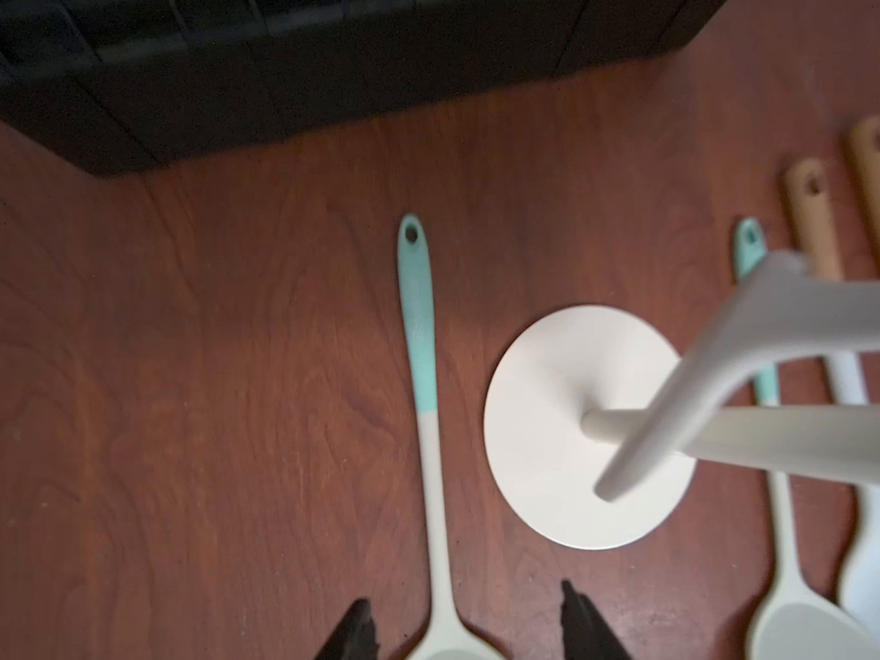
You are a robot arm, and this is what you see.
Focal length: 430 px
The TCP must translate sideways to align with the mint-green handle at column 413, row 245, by 4 centimeters to the left.
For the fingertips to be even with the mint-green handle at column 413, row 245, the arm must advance 19 centimeters.
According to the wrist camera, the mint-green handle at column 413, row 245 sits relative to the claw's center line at 3 centimeters up.
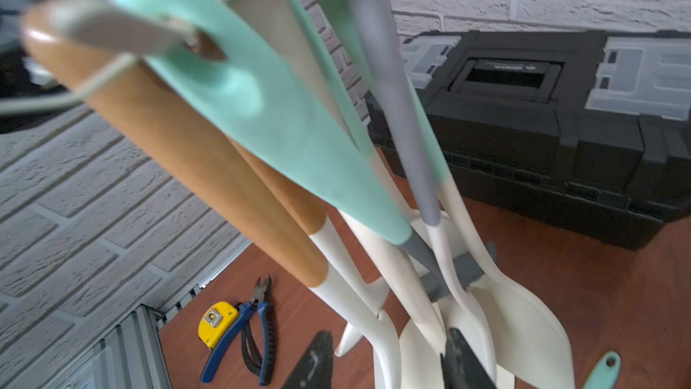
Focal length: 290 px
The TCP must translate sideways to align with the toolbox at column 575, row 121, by 19 centimeters to the right.
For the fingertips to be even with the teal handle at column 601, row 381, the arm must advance 12 centimeters.
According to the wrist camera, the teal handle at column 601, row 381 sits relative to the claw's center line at 22 centimeters down.
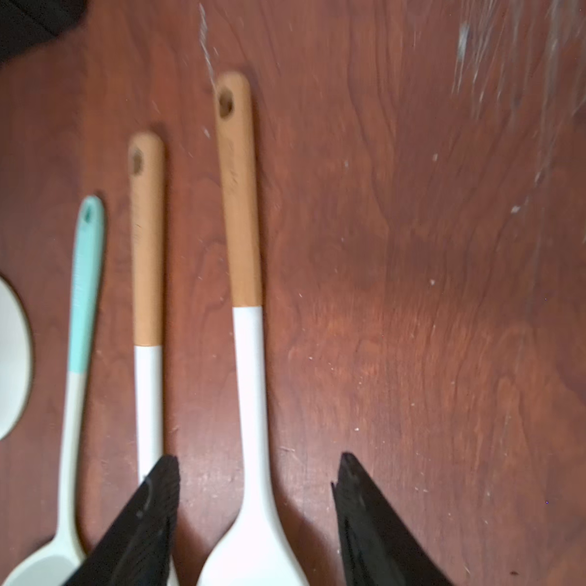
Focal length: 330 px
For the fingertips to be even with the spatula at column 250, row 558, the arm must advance 4 centimeters.
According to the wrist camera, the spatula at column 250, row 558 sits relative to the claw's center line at 12 centimeters down.
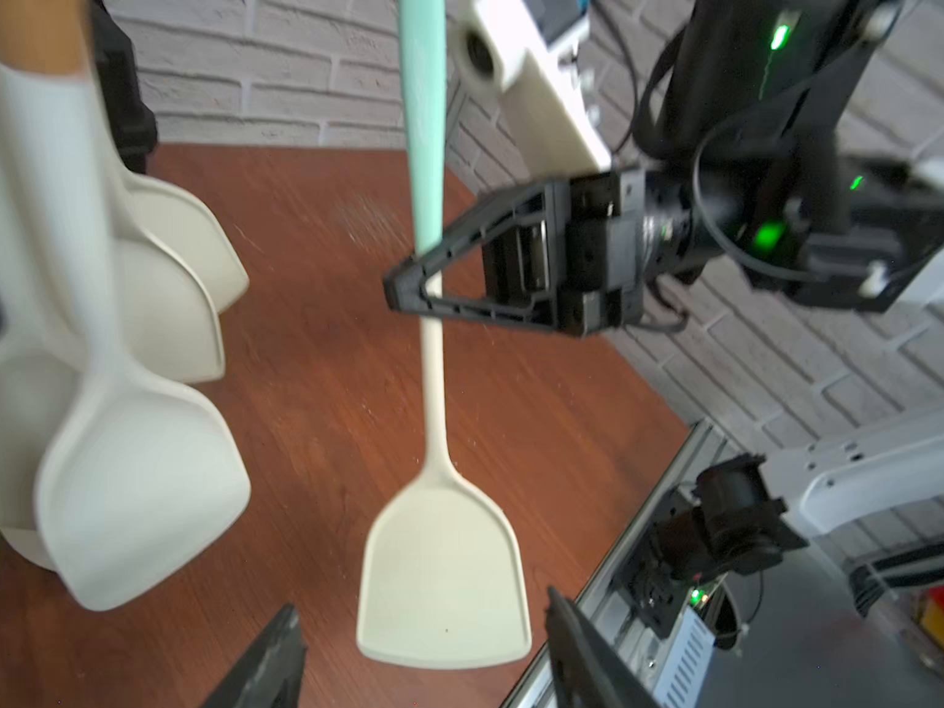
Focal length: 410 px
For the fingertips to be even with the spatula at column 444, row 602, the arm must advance 9 centimeters.
